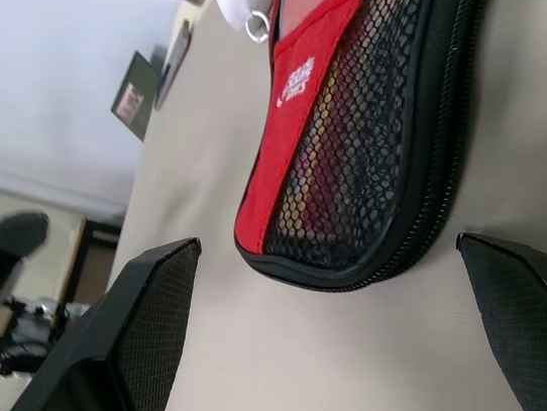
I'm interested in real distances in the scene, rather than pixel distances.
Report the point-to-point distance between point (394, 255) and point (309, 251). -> 38 mm
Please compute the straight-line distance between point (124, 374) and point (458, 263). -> 86 mm
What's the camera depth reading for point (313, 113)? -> 169 mm
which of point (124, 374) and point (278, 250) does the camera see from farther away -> point (278, 250)
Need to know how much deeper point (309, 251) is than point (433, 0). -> 26 mm
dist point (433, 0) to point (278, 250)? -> 105 mm
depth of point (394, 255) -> 115 mm
